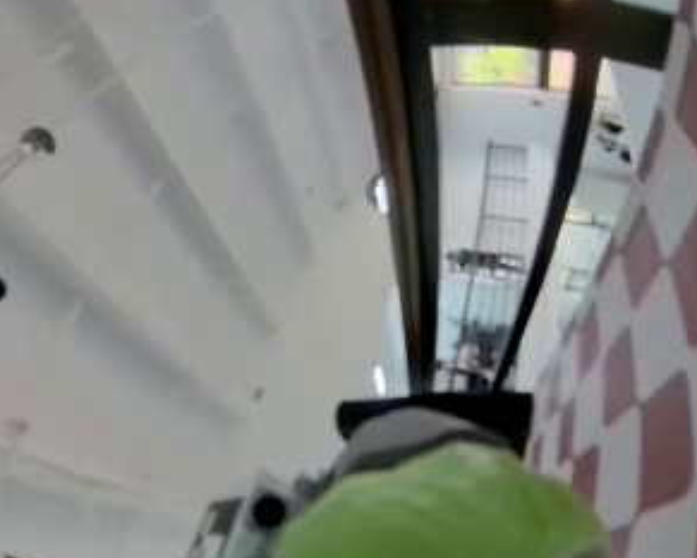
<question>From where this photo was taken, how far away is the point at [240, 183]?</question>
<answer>483.2 cm</answer>
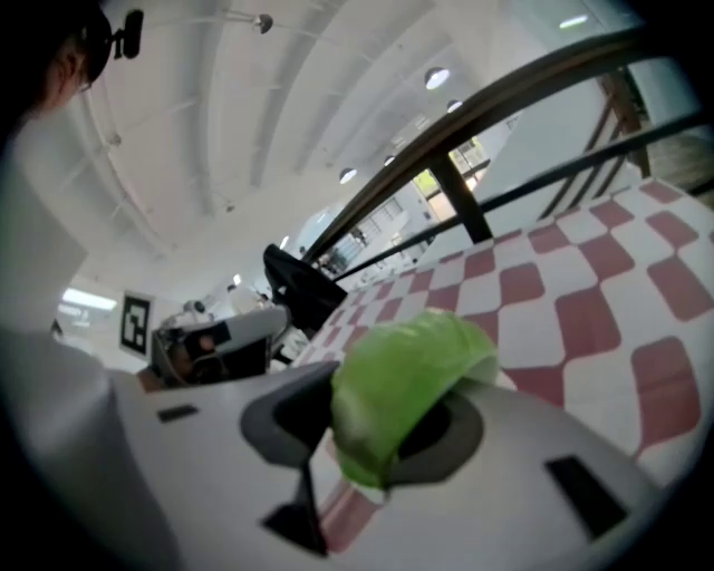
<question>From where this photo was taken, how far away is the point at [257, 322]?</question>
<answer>16.4 cm</answer>
